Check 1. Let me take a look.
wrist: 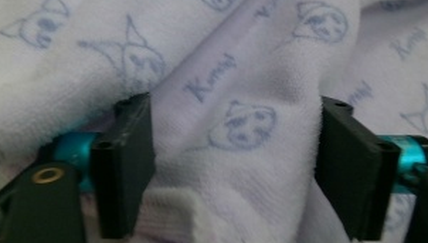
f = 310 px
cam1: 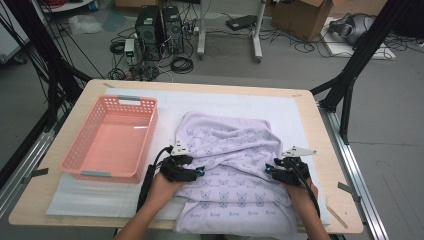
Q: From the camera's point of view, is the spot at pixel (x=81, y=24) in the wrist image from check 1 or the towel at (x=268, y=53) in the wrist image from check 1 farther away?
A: I'd go with the towel at (x=268, y=53) in the wrist image from check 1.
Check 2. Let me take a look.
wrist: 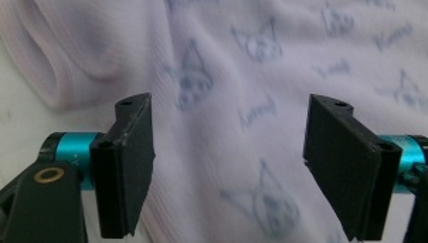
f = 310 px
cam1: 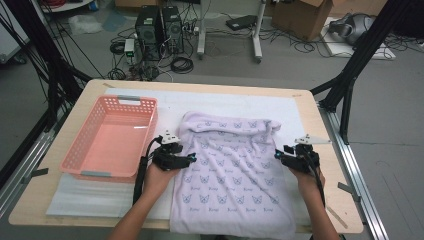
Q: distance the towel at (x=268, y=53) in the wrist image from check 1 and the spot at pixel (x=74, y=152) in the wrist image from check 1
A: About 7.2 cm, straight-line.
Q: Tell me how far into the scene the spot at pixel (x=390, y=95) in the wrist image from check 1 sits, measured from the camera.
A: Its depth is about 13.1 cm.
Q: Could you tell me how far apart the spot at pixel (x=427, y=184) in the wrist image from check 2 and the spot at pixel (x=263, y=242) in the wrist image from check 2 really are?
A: Straight line: 6.3 cm.
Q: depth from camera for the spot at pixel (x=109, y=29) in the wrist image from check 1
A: Roughly 8.8 cm from the viewpoint.
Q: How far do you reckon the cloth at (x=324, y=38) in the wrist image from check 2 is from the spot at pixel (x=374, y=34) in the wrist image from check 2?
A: That's roughly 3.6 cm.
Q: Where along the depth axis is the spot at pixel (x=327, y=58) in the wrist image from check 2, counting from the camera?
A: Approximately 17.1 cm.
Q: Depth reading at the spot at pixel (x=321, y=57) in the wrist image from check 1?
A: Looks like 10.1 cm.
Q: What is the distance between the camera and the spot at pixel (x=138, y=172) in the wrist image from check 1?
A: The camera is 7.5 cm from the spot at pixel (x=138, y=172) in the wrist image from check 1.
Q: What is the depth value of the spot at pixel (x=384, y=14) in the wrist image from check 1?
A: That's 16.7 cm.
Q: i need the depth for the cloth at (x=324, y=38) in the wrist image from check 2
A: Somewhere near 17.7 cm.
